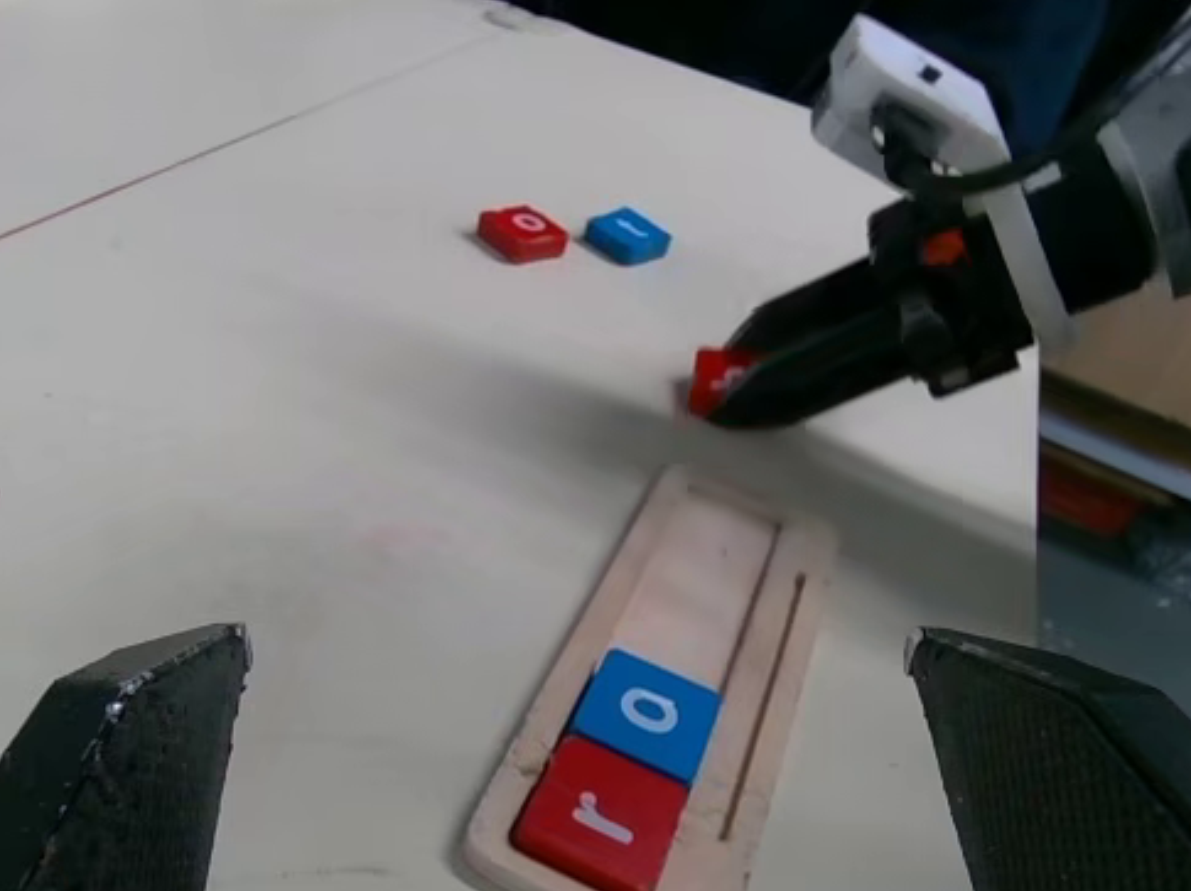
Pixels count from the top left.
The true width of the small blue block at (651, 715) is 31 mm.
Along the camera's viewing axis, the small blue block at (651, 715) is 238 mm out.
